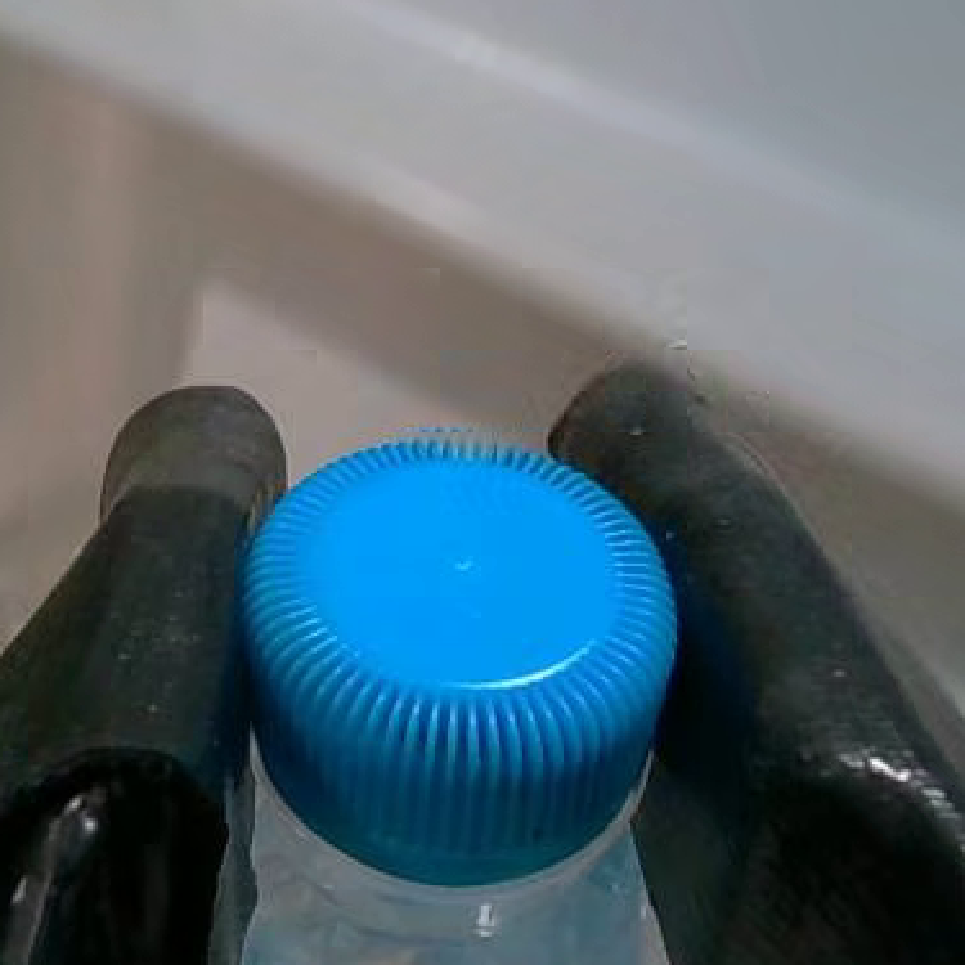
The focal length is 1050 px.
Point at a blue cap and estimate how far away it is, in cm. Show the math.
Location: (464, 624)
Edge pixels: (250, 660), (670, 660)
Span in the image = 670 - 250 = 420 px
True span ≈ 2.7 cm
Depth = focal length * true span / span in the image = 1050 * 2.7 / 420 = 6.8 cm
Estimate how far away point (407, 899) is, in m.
0.073
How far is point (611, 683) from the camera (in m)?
0.064
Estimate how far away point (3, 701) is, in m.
0.062
